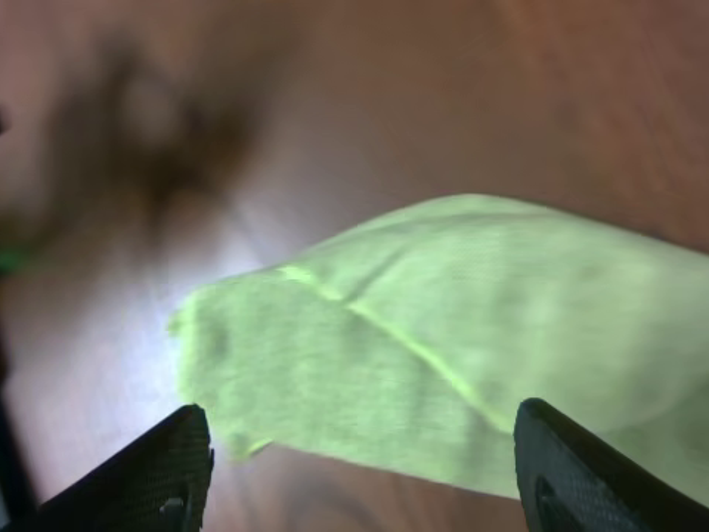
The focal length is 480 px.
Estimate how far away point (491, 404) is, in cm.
24.3
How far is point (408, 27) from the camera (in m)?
0.282
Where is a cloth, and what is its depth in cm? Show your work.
Pixel: (476, 340)
Edge pixels: (484, 492), (524, 203)
Span in pixels = √((524 − 484)² + (492 − 203)²) = 292 px
True span ≈ 15.4 cm
Depth = focal length × true span / span in pixels = 480 × 15.4 / 292 = 25.3 cm
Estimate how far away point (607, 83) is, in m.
0.258
